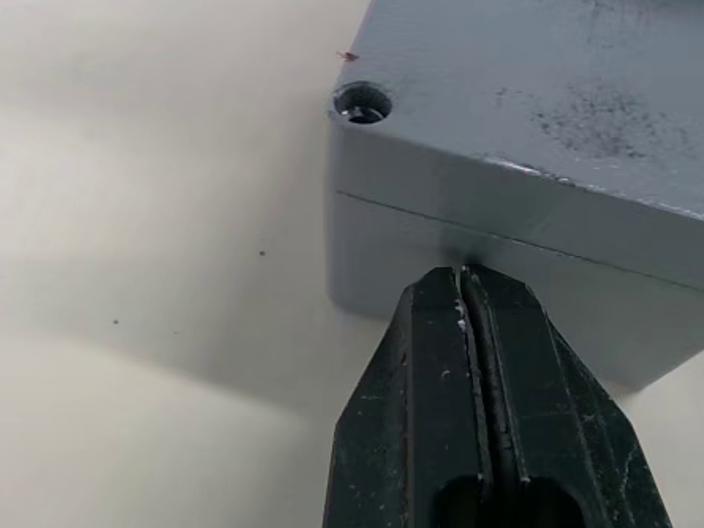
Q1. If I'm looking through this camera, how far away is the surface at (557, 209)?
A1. 80 mm

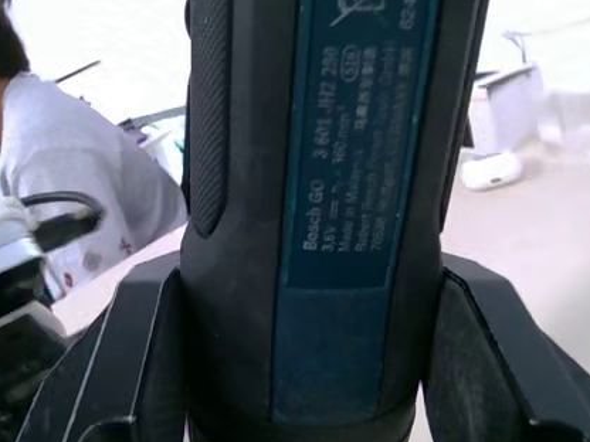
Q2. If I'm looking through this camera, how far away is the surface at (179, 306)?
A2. 79 mm

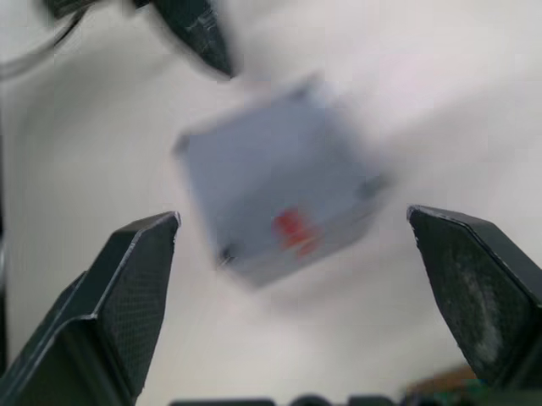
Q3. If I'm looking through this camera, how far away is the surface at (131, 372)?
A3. 67 mm

